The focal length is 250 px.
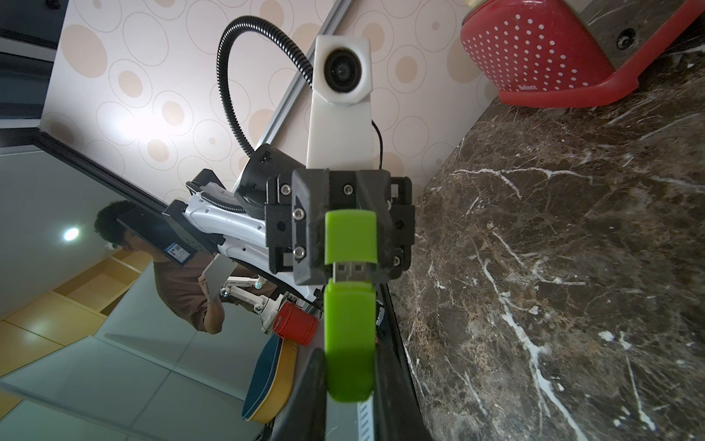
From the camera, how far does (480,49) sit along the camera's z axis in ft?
1.44

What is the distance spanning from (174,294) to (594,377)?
143.5 cm

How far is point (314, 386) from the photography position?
0.07 m

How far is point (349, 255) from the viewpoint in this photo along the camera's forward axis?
0.283ft

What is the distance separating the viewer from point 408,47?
2.050 ft

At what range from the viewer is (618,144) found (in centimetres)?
29.1

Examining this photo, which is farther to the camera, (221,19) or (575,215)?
(221,19)

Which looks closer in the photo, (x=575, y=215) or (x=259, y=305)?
(x=575, y=215)

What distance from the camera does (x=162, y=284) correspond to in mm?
1154

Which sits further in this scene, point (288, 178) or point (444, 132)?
point (444, 132)

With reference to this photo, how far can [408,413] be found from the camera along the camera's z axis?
0.202 feet

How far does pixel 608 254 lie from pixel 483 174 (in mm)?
263

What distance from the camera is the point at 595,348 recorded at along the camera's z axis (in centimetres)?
21.6

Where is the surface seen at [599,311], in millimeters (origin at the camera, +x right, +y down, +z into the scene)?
(228, 79, 226)

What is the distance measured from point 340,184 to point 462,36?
1.546ft

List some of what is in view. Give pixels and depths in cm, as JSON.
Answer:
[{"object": "metal plug", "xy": [349, 271], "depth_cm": 8.8}, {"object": "green cover", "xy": [349, 325], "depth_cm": 8.6}]

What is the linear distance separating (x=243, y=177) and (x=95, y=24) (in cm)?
73.6

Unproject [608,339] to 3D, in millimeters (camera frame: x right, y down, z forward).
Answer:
(221, 96, 212)
